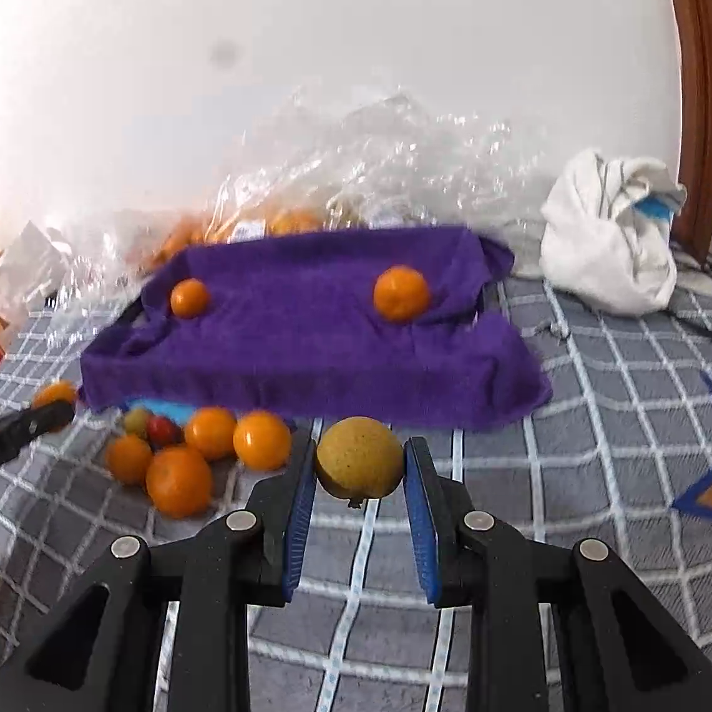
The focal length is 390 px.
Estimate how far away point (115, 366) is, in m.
0.259
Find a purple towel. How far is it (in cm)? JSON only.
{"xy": [291, 335], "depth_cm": 30.7}
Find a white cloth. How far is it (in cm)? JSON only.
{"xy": [603, 251], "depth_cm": 24.8}
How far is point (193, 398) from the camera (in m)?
0.251
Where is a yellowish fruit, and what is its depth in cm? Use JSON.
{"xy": [360, 459], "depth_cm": 10.3}
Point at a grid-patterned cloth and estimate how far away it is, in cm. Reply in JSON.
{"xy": [357, 656], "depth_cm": 12.3}
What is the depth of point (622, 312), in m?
0.260
